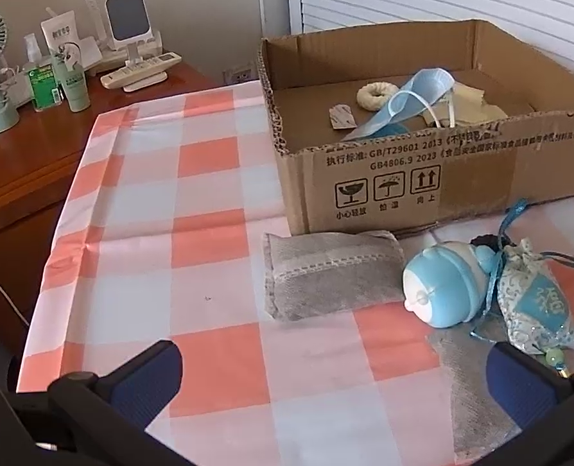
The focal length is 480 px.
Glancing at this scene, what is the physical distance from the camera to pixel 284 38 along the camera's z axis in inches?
18.08

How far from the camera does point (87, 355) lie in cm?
26.9

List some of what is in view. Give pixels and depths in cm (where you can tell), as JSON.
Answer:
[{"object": "cardboard box", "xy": [456, 181], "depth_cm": 29.5}, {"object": "grey pouch", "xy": [330, 273], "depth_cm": 27.8}, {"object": "blue embroidered sachet", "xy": [532, 306], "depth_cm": 21.8}, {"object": "blue face mask", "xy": [407, 103], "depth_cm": 30.5}, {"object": "wooden nightstand", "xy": [18, 174], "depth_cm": 56.3}, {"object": "pale ring", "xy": [375, 96]}]

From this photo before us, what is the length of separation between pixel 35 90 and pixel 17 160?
0.540 feet

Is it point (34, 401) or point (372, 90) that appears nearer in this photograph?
point (34, 401)

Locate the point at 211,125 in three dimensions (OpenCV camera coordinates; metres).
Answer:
(-0.077, -0.108, 0.470)

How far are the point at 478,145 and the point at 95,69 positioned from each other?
0.736m

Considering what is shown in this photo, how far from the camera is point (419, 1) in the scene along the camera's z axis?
2.328 ft

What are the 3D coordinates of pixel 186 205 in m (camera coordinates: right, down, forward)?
(-0.080, -0.022, 0.375)

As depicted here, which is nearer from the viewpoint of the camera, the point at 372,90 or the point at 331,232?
the point at 331,232

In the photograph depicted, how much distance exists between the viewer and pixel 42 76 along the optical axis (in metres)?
0.670

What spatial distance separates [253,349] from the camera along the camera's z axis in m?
0.267

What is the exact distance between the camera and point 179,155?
433 mm

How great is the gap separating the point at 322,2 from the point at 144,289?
0.845 meters

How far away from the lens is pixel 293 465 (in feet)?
0.689

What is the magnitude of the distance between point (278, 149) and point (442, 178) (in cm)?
10.6

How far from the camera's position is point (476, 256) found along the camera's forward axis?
0.796ft

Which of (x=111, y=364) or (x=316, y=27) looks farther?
(x=316, y=27)
